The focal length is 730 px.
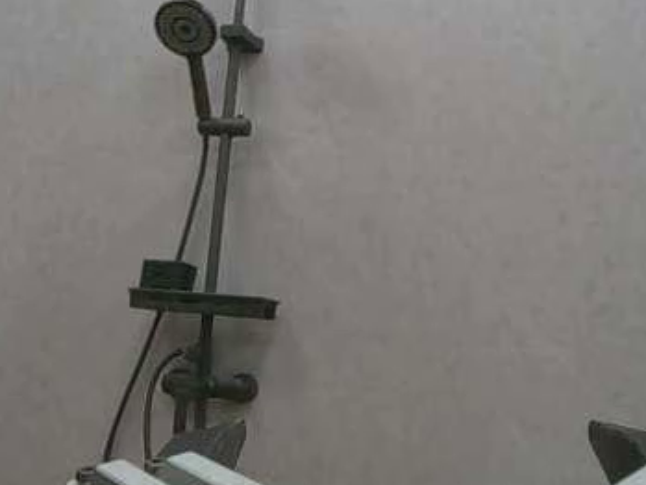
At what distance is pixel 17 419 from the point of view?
1.632 m

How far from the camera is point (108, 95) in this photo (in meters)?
1.680

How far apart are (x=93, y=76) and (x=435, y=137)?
2.603 feet

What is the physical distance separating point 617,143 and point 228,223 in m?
0.808

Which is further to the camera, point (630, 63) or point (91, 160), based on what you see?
point (91, 160)

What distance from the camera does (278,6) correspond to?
1.601 m

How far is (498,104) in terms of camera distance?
1.448m

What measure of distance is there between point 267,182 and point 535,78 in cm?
59.0

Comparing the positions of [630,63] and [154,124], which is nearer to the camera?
[630,63]

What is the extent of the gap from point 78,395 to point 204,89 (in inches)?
27.84

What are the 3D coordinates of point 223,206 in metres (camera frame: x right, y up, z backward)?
(-0.200, 0.073, -1.511)

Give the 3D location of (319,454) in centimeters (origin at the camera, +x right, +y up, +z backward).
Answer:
(-0.5, -42.7, -145.1)

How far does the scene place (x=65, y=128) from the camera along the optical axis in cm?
169.7

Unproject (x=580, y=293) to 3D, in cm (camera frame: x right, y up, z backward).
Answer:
(49.7, -9.8, -136.2)

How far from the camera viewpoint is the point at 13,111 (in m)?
1.737

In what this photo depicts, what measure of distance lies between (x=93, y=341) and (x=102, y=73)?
23.68 inches

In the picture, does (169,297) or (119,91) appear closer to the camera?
(169,297)

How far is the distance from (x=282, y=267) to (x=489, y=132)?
505mm

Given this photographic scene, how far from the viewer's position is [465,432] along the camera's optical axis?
4.536 feet

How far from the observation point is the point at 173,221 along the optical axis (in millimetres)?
1599

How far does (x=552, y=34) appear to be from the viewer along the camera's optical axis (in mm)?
1438
